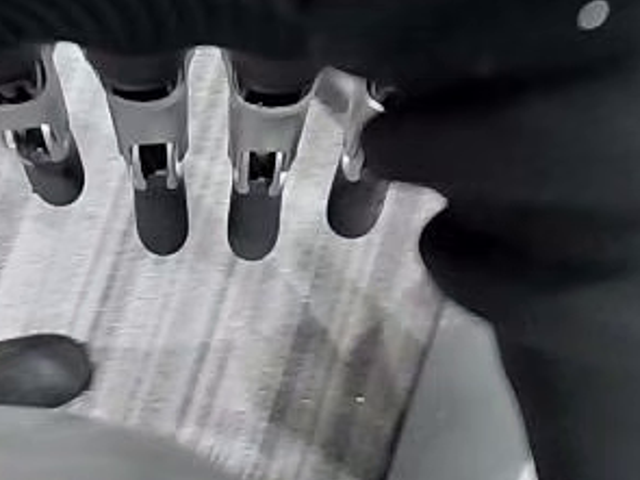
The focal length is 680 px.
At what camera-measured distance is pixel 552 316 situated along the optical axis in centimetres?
7.0

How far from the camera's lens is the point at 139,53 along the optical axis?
0.09 metres

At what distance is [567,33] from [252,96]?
3.03 inches

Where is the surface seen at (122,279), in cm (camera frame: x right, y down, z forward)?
(-16.5, 3.1, 55.1)

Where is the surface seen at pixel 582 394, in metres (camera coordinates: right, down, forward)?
(0.027, 0.016, 0.073)

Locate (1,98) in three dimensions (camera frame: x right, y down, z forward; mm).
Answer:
(-57, -25, 120)

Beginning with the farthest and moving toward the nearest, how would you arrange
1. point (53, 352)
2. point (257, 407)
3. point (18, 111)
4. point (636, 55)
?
point (257, 407) → point (53, 352) → point (18, 111) → point (636, 55)

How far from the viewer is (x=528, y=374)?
0.258ft

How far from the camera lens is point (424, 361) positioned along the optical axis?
2.074 feet

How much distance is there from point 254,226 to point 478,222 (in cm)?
10.2

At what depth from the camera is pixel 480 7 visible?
0.06 meters

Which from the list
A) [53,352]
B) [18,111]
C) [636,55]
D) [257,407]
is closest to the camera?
[636,55]

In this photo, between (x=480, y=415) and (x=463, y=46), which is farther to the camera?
(x=480, y=415)

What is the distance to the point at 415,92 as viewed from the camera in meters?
0.07

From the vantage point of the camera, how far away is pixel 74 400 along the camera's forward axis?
0.52 m

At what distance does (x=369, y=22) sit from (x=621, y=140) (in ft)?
0.08

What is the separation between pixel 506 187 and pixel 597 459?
1.28 inches

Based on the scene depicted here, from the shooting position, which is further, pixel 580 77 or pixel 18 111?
pixel 18 111

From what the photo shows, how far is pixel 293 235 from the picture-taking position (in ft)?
2.03

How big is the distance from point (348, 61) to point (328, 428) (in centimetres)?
55.8

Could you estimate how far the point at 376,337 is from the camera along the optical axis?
24.92 inches
